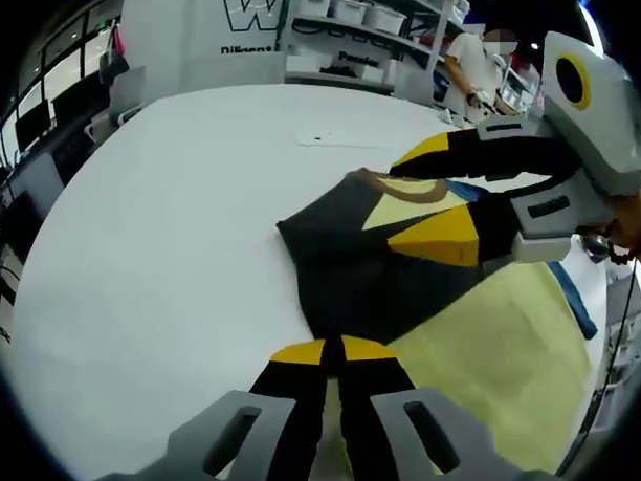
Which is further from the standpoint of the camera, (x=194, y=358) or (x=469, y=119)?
(x=469, y=119)

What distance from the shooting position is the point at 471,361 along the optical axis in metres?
0.12

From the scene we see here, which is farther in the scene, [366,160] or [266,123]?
[266,123]

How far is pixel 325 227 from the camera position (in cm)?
18.0

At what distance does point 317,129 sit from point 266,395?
38.3 cm

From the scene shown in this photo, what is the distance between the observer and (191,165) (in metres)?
0.23

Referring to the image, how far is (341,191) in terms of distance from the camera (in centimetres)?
21.7

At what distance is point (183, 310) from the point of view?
4.81 inches

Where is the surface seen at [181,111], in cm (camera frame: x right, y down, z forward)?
(-34.8, -32.0, 40.5)

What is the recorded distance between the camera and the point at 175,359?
0.10 m

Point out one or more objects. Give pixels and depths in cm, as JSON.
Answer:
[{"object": "white table", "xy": [162, 230], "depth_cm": 16.3}, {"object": "yellow template", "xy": [498, 355], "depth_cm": 11.7}, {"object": "dark garment", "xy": [346, 256], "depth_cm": 15.8}]

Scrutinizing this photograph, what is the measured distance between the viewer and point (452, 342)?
4.95 inches

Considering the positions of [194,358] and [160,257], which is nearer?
[194,358]

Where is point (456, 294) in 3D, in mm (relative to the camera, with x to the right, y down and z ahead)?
(110, 45, 153)

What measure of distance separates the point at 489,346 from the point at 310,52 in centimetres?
230.1

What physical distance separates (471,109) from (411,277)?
140.7 cm

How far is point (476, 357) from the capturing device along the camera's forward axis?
117mm

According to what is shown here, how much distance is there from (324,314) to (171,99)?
33.66 inches
